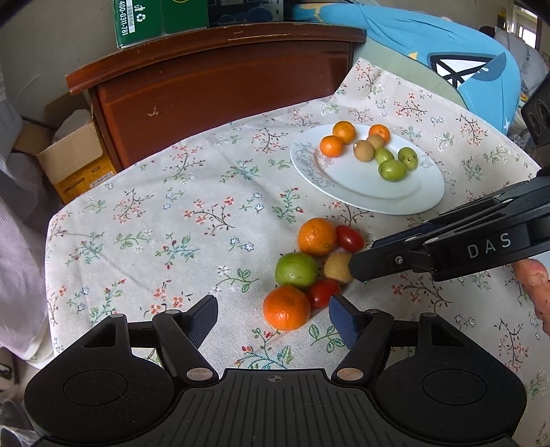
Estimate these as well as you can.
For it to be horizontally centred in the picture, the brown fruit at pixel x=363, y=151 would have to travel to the left.
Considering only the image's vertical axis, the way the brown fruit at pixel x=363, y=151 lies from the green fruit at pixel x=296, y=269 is up.
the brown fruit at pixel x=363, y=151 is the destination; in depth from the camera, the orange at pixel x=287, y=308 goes farther
